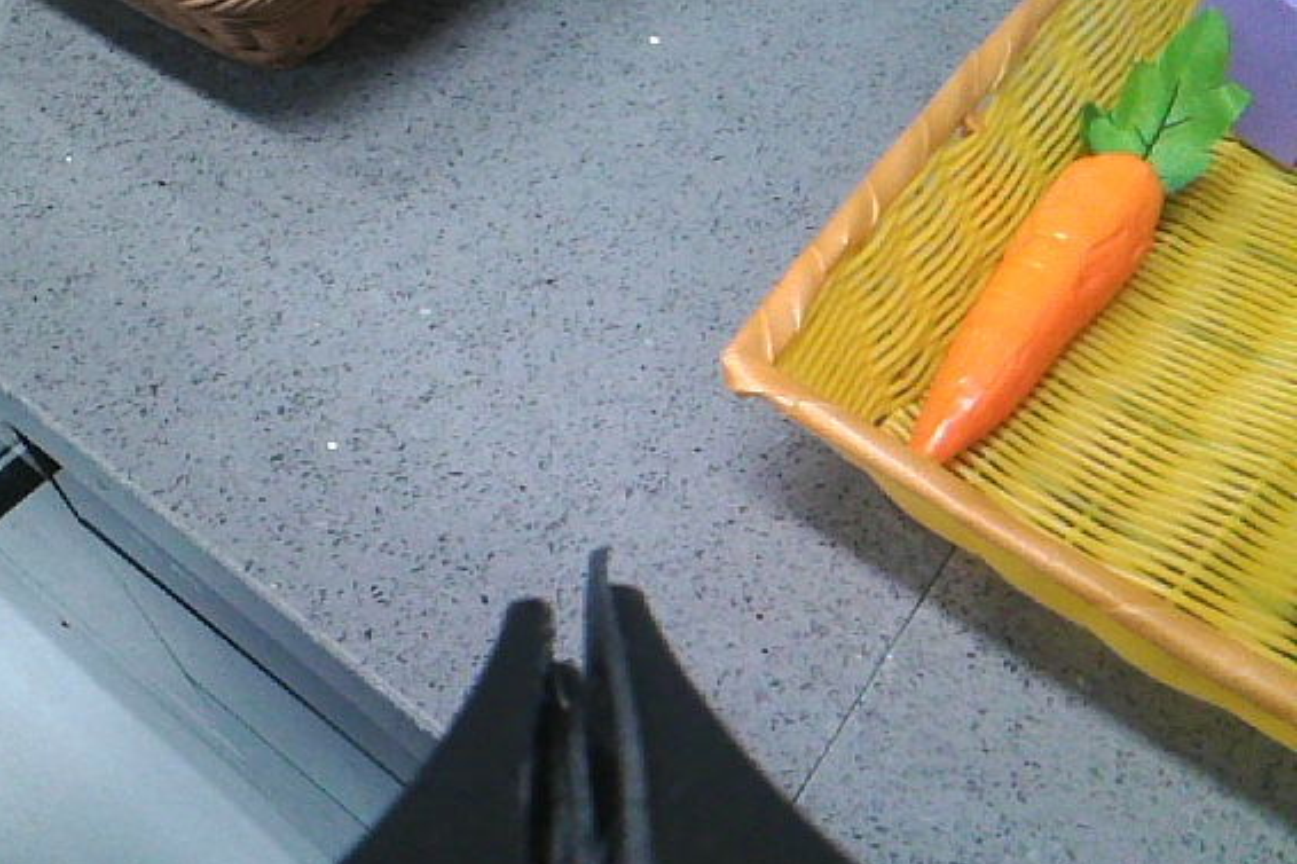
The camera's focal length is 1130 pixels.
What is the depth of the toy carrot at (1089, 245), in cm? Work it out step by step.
Real size ~ 3.7 cm
Edge pixels: (1034, 208), (1130, 274)
Apparent size = sqrt((1130 - 1034)**2 + (274 - 208)**2) = 116 px
Depth = focal length * real size / apparent size = 1130 * 3.7 / 116 = 36.0 cm
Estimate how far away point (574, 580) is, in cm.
33.8
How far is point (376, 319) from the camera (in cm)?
39.9
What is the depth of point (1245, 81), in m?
0.412
